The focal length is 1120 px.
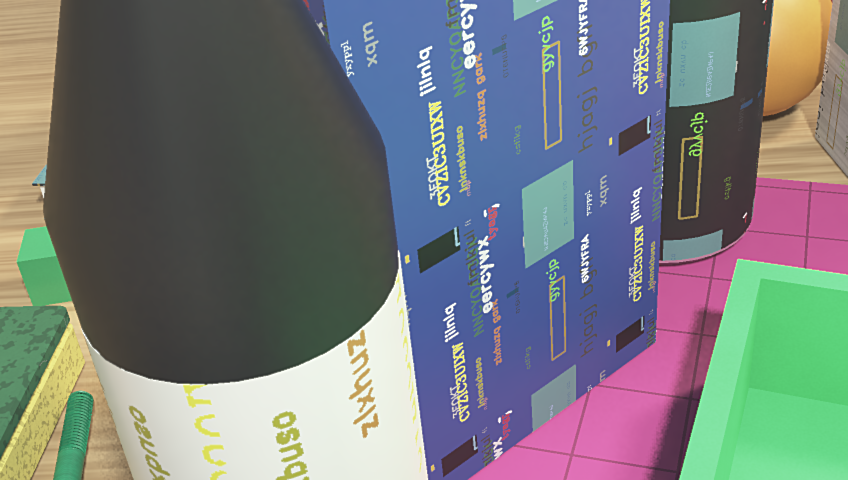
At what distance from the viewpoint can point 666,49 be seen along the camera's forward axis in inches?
11.62

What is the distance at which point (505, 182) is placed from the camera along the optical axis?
27.3 centimetres

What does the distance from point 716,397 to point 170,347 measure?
5.73 inches

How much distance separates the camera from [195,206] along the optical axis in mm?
170

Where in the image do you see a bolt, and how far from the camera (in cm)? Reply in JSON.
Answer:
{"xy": [74, 437], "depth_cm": 33.0}

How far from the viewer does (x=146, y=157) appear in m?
0.168

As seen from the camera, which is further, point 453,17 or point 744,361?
point 744,361

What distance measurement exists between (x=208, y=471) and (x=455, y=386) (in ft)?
0.346

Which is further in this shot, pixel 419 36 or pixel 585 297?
pixel 585 297

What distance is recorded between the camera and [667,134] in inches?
13.88

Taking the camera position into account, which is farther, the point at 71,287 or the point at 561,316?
the point at 561,316

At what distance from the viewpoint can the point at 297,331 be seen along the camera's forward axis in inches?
7.24

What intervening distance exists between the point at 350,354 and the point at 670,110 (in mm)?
187

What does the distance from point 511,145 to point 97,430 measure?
0.544 ft

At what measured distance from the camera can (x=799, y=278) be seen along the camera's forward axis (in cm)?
30.6

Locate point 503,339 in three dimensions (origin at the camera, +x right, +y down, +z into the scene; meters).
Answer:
(0.021, 0.027, 0.299)

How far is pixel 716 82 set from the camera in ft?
1.127

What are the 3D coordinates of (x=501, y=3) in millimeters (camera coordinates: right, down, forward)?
(17, -52, 247)
